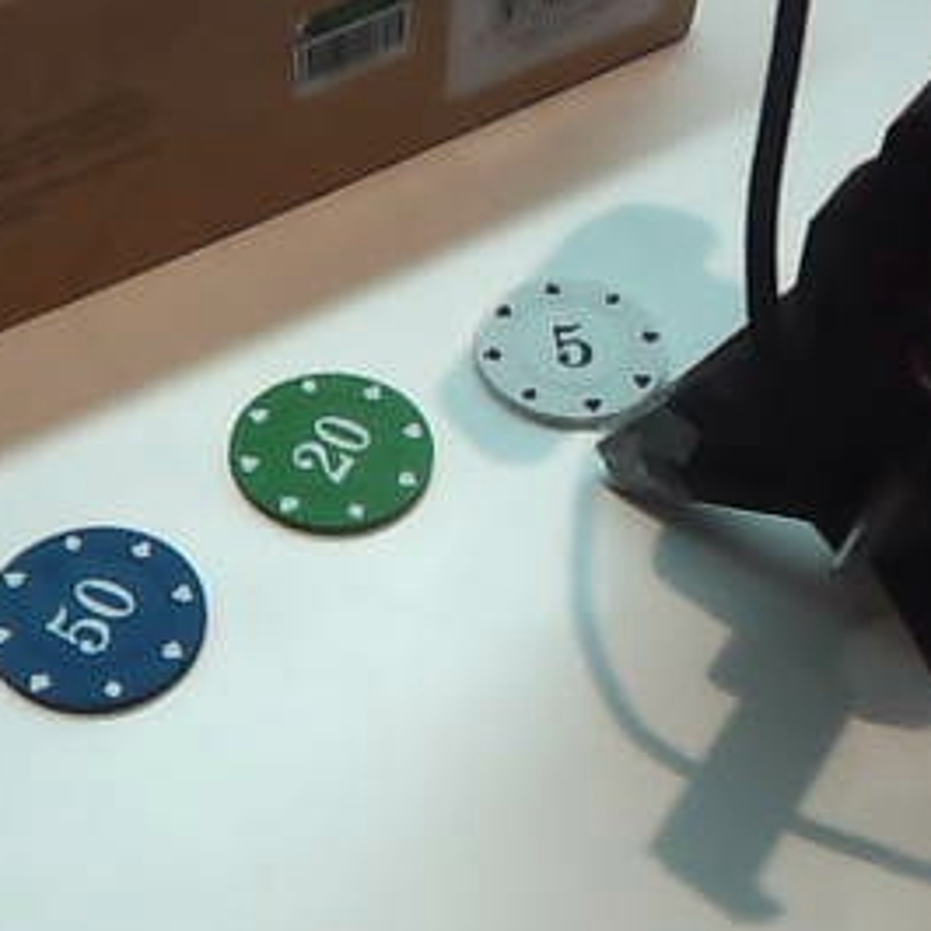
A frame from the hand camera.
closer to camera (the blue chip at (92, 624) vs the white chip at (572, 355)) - The blue chip
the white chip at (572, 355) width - 4 centimeters
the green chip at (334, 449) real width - 4 centimeters
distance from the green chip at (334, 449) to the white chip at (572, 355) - 5 centimeters
